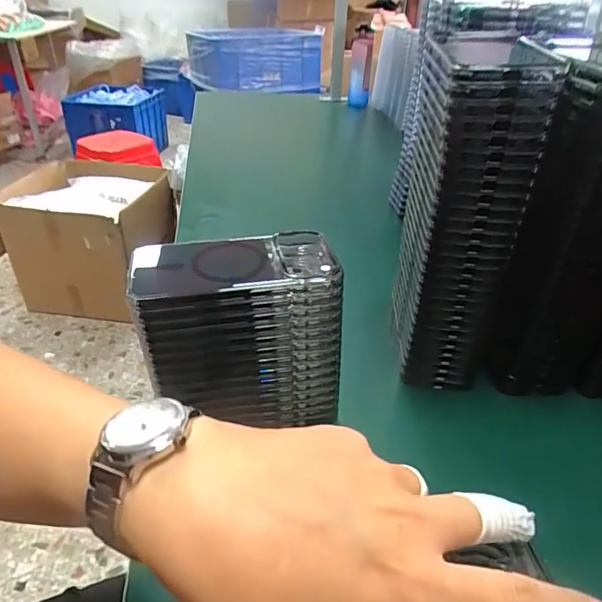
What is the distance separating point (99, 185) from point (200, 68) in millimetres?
995

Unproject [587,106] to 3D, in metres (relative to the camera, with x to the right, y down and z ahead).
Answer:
(0.192, -0.130, 0.319)

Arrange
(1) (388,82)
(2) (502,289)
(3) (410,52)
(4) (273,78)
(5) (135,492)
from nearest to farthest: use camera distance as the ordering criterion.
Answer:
(5) (135,492)
(2) (502,289)
(3) (410,52)
(1) (388,82)
(4) (273,78)

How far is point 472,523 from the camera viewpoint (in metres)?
0.183

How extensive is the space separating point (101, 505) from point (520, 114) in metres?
0.328

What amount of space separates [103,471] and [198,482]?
0.033 metres

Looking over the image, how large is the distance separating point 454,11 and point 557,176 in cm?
37.6

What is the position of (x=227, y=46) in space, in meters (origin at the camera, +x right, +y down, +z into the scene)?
(-0.366, -1.263, 2.373)

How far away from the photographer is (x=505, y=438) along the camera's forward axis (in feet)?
1.538

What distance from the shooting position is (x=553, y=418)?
1.498ft

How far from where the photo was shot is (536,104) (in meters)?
0.315

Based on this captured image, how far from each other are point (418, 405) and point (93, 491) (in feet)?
1.226

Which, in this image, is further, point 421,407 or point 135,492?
point 421,407

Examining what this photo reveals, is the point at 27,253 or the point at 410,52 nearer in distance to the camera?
the point at 410,52

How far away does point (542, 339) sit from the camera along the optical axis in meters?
0.422

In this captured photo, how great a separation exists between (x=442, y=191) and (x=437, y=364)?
0.571 feet

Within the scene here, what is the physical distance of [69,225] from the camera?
5.050ft

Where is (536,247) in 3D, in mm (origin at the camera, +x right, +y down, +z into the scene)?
(186, -42, 378)

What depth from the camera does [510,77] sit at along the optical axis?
0.305 meters

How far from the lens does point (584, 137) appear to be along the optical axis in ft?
1.079

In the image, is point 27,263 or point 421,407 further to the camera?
point 27,263

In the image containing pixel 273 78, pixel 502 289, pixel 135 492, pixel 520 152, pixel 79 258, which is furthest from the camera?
pixel 273 78

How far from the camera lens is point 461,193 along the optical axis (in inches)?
13.73
